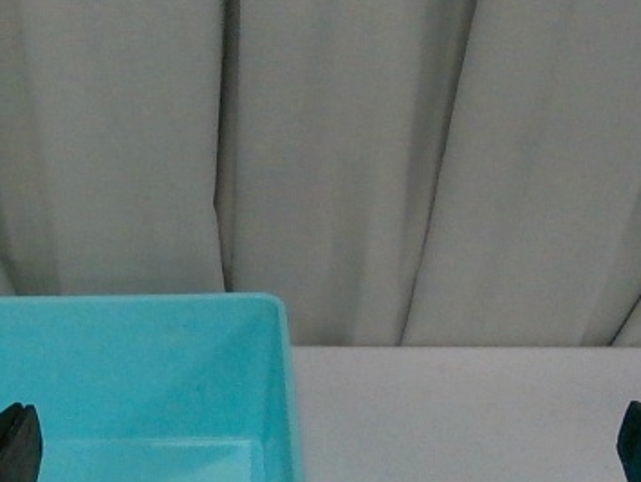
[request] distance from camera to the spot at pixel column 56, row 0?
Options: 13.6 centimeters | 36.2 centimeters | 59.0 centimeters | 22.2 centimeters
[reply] 36.2 centimeters
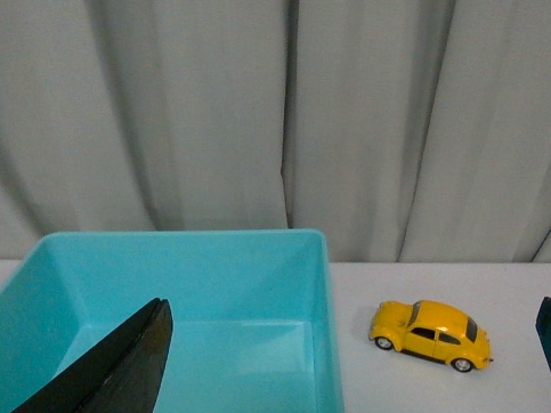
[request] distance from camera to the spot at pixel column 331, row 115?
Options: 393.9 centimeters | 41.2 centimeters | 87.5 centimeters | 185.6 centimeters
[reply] 41.2 centimeters
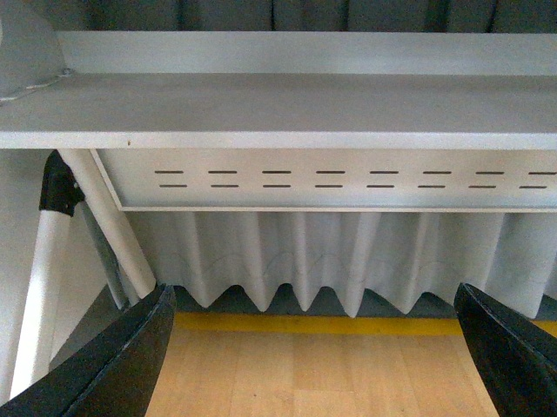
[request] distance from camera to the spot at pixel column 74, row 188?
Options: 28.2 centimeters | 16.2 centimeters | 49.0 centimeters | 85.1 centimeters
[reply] 49.0 centimeters
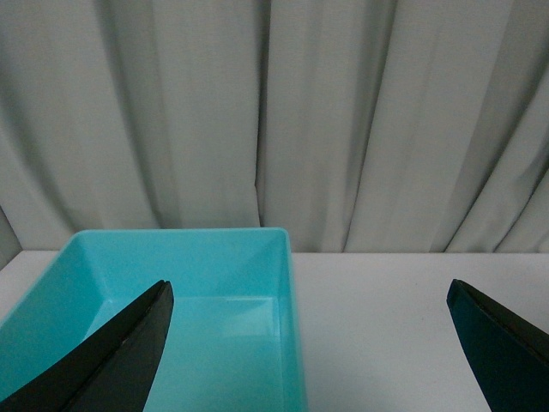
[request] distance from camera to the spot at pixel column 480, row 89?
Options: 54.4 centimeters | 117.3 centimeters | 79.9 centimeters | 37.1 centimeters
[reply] 37.1 centimeters
